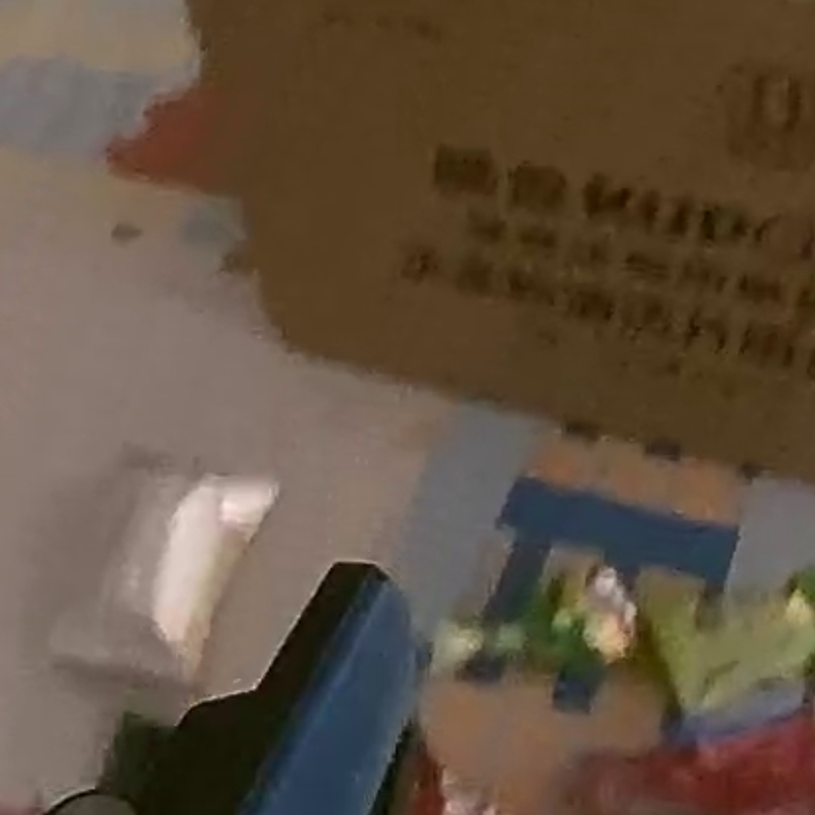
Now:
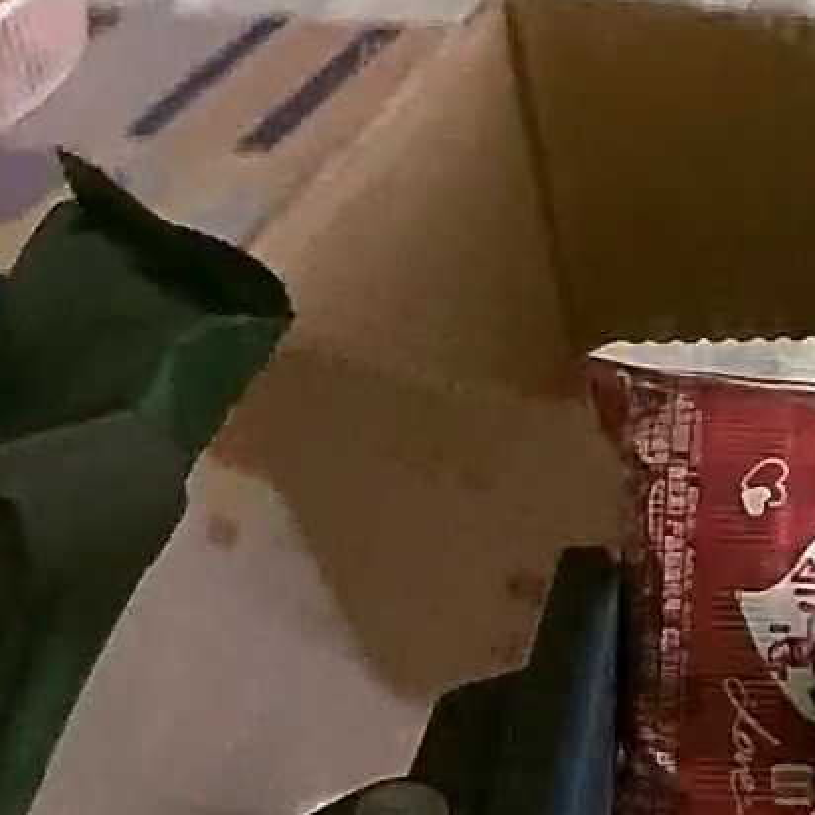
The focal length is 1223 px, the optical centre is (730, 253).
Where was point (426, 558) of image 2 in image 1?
[357, 152]
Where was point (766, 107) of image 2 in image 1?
out of view
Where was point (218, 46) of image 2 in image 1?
out of view
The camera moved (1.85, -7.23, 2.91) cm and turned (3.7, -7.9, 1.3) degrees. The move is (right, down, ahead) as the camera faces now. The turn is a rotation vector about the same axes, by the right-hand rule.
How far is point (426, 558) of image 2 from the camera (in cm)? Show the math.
Match in image 1: (357, 152)
Lens distortion: too large to triangulate
Estimated depth ≈ 26.2 cm
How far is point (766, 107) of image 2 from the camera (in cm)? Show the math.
Match in image 1: out of view, so can't triangulate
Estimated depth ≈ 32.8 cm
